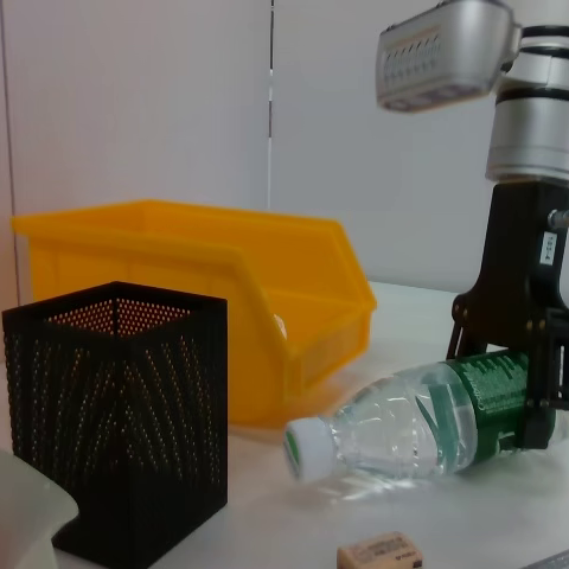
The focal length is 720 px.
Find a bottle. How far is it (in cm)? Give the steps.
Position in the image: (391, 433)
Opposite edges: (399, 372), (420, 477)
Size in pixels = √((420 − 399)² + (477 − 372)²) = 107 px
Real size ≈ 5.7 cm
Depth = focal length × real size / size in pixels = 720 × 5.7 / 107 = 38.4 cm
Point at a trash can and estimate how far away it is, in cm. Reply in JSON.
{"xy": [215, 273], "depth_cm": 43.9}
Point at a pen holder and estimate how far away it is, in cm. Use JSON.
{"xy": [120, 415], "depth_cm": 30.3}
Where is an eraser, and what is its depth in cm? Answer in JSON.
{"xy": [379, 551], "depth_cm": 32.5}
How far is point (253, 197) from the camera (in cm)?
89.8
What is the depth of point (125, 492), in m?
0.31
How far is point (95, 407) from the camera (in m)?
0.31
